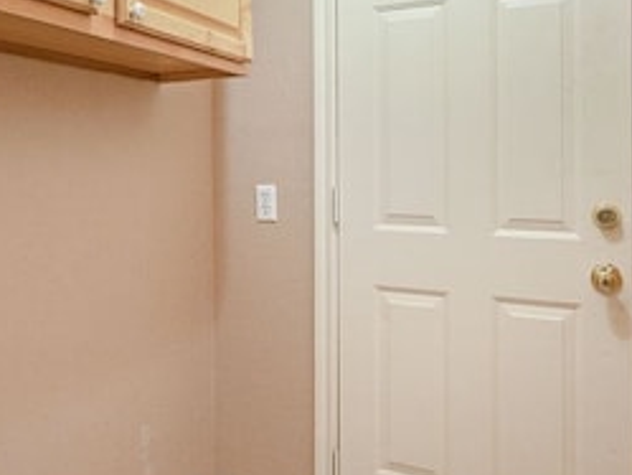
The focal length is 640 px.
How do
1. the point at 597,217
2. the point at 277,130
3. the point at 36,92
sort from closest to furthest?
1. the point at 36,92
2. the point at 597,217
3. the point at 277,130

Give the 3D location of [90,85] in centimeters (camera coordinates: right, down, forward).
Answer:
(-61, -41, 161)

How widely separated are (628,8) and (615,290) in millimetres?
725

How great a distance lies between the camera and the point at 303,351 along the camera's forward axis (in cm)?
213

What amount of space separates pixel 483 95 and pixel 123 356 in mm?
1267

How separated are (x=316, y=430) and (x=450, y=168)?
0.93 metres

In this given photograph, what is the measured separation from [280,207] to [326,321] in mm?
391

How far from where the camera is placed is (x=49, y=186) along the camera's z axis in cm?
152

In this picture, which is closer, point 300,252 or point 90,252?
point 90,252

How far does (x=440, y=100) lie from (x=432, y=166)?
0.19 meters

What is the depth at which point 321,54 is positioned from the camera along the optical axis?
6.44 ft

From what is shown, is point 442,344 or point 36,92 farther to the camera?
point 442,344

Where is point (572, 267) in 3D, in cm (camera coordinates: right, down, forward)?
(67, 6, 180)

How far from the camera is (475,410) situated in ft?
6.42

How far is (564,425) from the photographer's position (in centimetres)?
187

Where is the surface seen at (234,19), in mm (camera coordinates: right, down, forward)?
(-217, -572, 1573)

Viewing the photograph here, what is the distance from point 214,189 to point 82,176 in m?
0.62

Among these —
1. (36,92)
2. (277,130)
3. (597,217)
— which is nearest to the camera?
(36,92)

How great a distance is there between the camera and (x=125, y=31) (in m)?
1.22

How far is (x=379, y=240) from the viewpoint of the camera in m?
1.99

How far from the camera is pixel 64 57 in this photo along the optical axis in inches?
58.6

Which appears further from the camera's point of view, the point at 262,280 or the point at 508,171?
the point at 262,280

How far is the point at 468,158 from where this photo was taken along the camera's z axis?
1.86 meters
